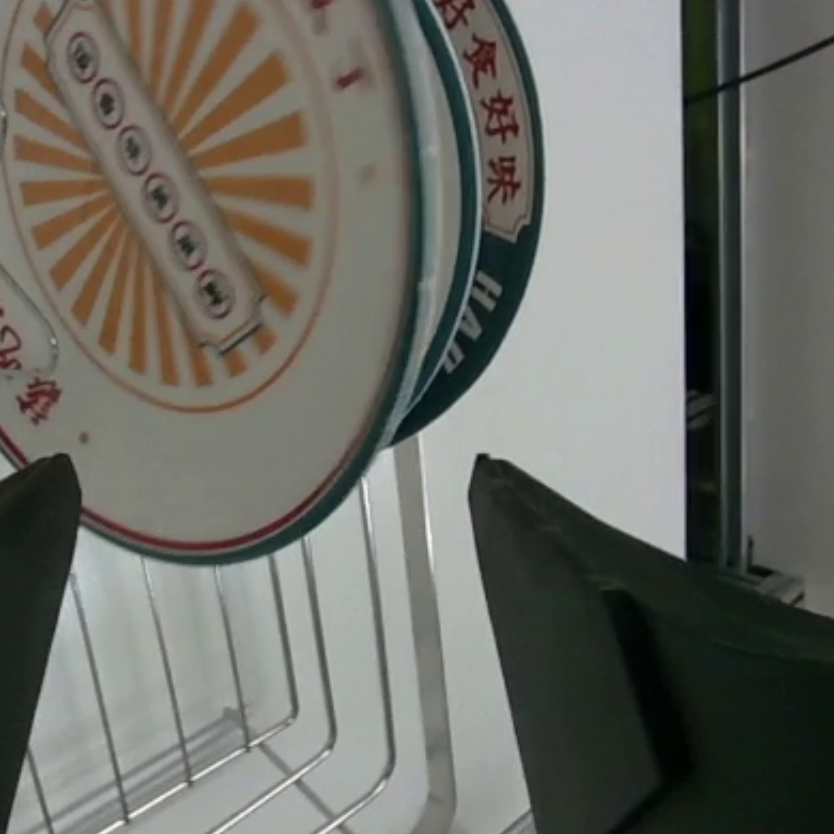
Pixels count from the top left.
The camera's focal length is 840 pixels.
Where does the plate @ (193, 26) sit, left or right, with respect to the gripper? left
